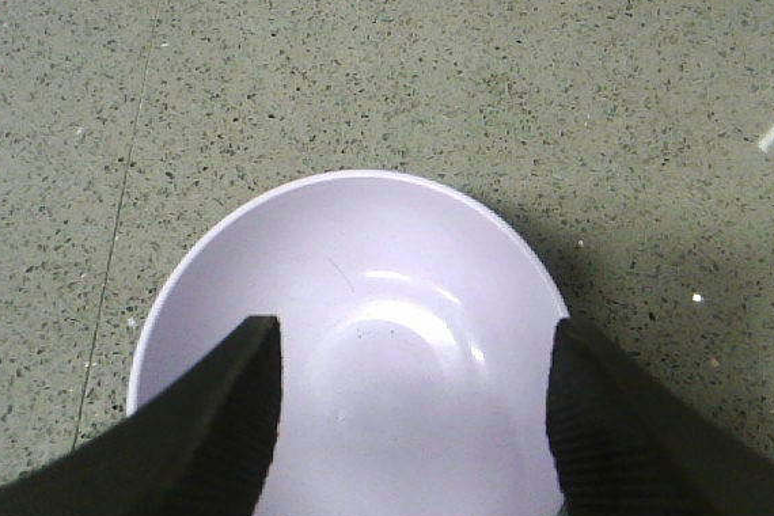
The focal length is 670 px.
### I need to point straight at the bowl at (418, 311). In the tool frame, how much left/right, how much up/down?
right by 0.1 centimetres, down by 5.5 centimetres

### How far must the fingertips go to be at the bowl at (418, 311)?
12.5 centimetres

